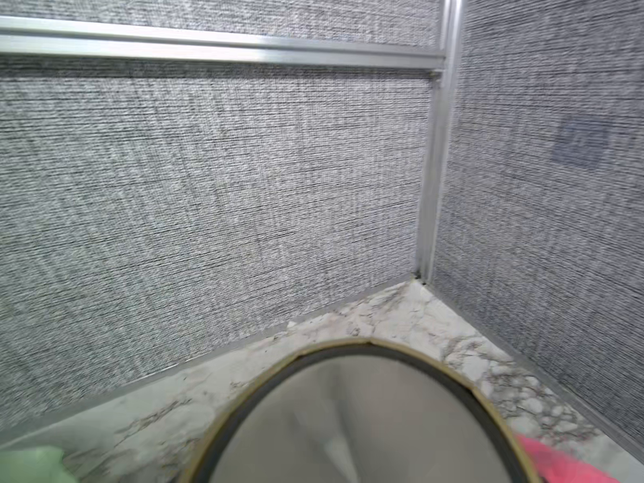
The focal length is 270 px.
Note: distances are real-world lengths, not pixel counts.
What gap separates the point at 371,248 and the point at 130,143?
0.47 meters

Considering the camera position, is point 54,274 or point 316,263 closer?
point 54,274

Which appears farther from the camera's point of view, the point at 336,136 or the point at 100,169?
the point at 336,136

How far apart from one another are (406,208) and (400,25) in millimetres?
334

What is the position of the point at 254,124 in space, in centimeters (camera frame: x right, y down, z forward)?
(-10.5, -17.7, 45.5)

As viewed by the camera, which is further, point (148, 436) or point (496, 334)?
point (496, 334)

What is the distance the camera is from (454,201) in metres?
0.59

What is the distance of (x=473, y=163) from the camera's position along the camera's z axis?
52.2 cm

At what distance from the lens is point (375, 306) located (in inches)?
22.59

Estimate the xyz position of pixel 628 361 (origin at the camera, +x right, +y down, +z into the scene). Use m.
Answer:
(0.459, 0.169, 0.346)

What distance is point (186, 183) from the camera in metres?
0.45

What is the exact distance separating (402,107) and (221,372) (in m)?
0.57

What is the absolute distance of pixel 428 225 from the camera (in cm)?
64.9

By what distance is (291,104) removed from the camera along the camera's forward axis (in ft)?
1.51

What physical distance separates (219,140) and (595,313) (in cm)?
64.4

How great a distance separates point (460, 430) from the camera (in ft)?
0.27

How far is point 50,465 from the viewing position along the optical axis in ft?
1.15

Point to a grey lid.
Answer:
(356, 422)
